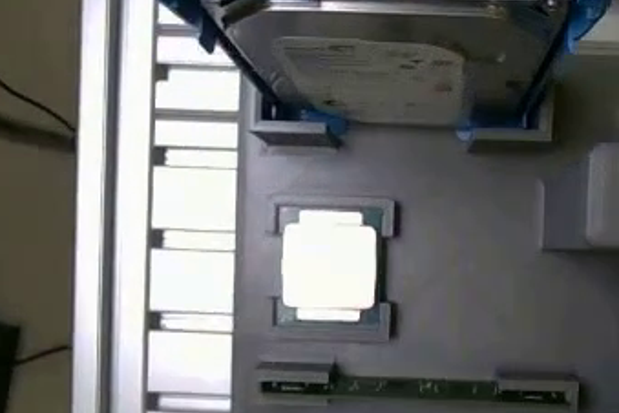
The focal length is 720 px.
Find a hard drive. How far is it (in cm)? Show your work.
Position in the image: (371, 28)
Edge pixels: (179, 16), (580, 36)
Span in the image = sqrt((580 - 179)^2 + (36 - 16)^2) = 401 px
Physical span: about 11.3 cm
Distance = focal length * physical span / span in the image = 720 * 11.3 / 401 = 20.3 cm
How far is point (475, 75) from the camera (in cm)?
24.5
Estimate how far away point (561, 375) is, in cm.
33.5
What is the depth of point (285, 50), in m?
0.223
